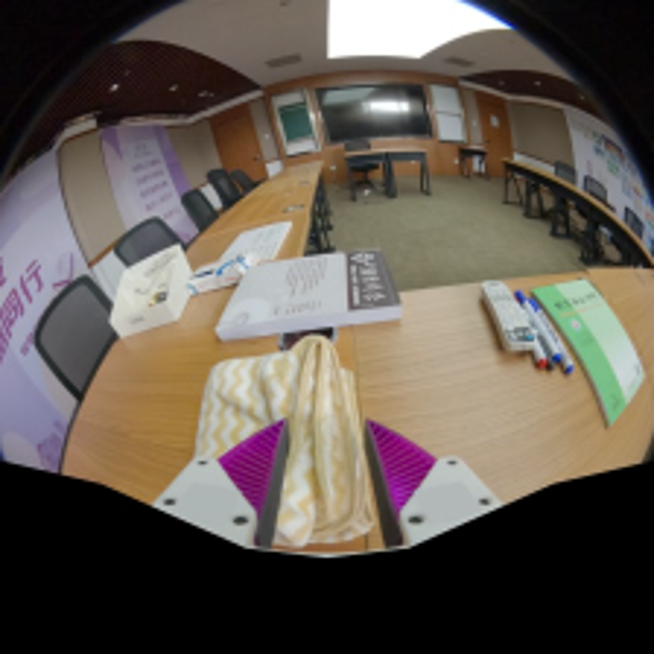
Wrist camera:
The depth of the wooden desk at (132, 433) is 0.274 m.
